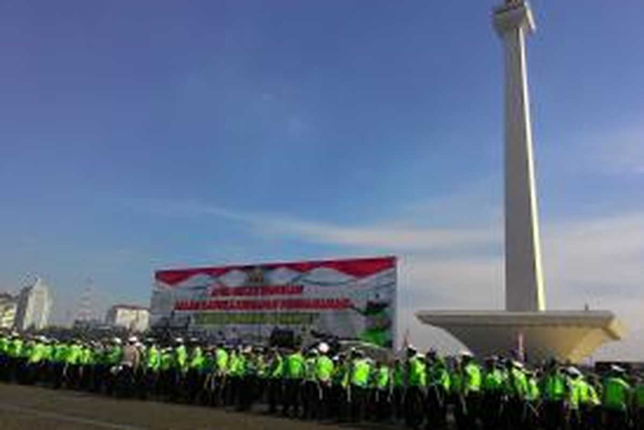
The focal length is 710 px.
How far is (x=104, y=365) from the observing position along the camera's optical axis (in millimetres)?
21750

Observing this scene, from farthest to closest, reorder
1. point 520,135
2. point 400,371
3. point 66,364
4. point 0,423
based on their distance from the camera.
point 520,135
point 66,364
point 400,371
point 0,423

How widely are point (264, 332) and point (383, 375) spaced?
21.0m

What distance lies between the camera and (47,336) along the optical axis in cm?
2981

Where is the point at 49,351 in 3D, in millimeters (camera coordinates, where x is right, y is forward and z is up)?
(-9094, 23734, -4542)

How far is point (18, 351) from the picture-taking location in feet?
79.8

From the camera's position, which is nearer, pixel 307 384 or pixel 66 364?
pixel 307 384

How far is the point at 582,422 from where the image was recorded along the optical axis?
550 inches

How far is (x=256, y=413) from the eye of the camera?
16953 millimetres

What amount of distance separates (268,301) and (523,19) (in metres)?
25.3

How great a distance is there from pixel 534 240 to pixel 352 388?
30288mm

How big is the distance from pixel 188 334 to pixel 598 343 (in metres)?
26.1

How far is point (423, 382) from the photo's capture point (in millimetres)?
15227

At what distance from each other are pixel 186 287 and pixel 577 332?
2223cm

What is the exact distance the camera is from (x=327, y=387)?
16.6 m

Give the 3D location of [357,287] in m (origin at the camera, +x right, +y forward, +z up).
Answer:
(1.66, 33.56, -3.43)

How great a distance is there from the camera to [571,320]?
38875 millimetres

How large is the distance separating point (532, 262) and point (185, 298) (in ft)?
68.7

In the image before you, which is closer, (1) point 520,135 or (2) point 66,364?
(2) point 66,364

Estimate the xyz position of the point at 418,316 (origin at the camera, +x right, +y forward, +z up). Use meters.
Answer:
(5.87, 43.28, -6.16)

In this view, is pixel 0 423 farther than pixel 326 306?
No

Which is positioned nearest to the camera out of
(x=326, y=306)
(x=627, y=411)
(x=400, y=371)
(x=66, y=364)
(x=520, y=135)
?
(x=627, y=411)

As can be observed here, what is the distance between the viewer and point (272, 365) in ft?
58.2
